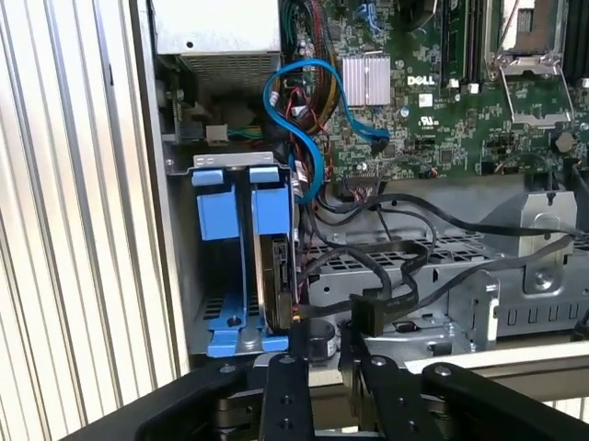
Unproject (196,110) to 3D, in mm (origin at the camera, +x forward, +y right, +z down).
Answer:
(233, -62, -74)

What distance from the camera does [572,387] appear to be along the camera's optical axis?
241mm

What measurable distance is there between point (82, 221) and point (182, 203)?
181 millimetres

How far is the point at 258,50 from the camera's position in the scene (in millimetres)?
185

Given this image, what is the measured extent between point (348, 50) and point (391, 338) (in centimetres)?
24.9

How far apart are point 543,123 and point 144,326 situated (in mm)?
427

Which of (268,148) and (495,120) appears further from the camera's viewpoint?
(495,120)

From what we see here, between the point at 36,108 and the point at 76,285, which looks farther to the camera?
the point at 76,285

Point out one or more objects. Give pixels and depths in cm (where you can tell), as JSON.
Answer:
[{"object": "disk", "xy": [275, 281], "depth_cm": 22.3}, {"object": "black wire", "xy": [404, 301]}]

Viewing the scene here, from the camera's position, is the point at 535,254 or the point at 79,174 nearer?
the point at 535,254

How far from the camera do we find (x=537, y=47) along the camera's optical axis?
1.125 feet

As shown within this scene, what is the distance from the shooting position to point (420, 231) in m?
0.376

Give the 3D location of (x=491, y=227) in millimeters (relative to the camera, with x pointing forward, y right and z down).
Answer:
(313, 171, 2)

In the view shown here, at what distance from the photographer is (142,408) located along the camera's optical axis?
86 millimetres

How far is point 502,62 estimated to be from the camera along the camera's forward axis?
0.340 metres

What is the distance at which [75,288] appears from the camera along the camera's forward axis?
35.5cm

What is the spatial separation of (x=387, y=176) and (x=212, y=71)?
19.9cm

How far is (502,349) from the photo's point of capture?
23.5 centimetres
